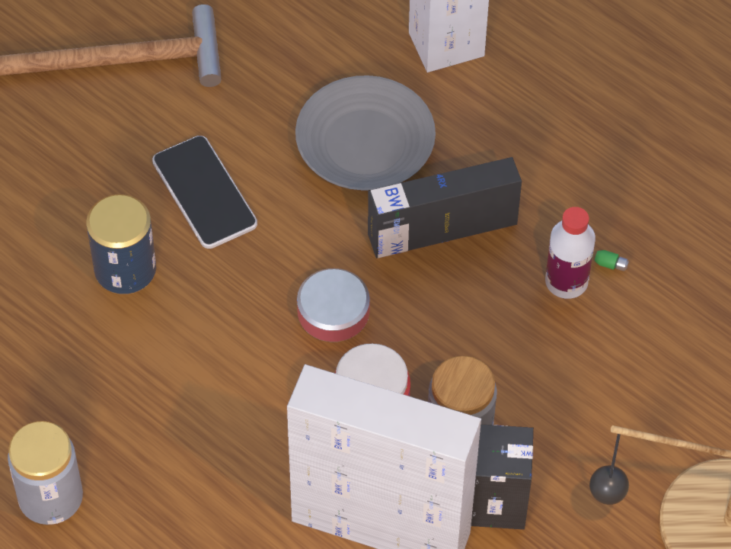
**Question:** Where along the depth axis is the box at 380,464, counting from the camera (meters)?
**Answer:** 2.56

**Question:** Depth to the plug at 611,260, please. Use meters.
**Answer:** 2.91

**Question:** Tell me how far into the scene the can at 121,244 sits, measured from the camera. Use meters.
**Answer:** 2.81

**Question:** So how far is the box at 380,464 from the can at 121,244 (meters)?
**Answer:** 0.45

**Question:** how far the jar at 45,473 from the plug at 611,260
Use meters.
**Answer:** 0.73

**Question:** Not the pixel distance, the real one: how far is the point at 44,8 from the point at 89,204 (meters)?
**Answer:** 0.31

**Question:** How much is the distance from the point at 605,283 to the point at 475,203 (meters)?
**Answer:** 0.18

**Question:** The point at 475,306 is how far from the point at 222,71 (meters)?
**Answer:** 0.46

